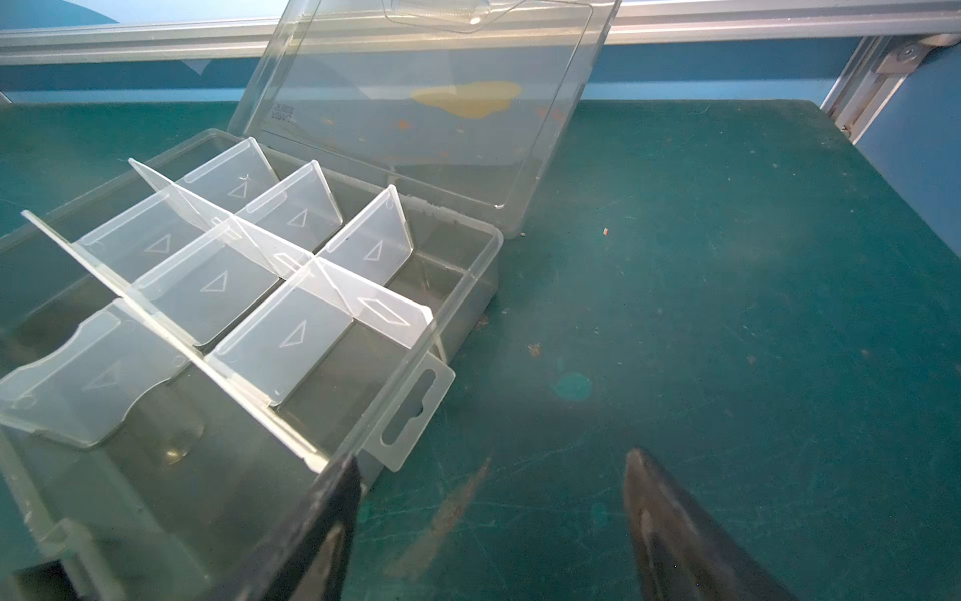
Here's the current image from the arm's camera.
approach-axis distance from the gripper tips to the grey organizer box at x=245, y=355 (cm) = 6
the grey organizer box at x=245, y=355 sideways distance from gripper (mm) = 109 left
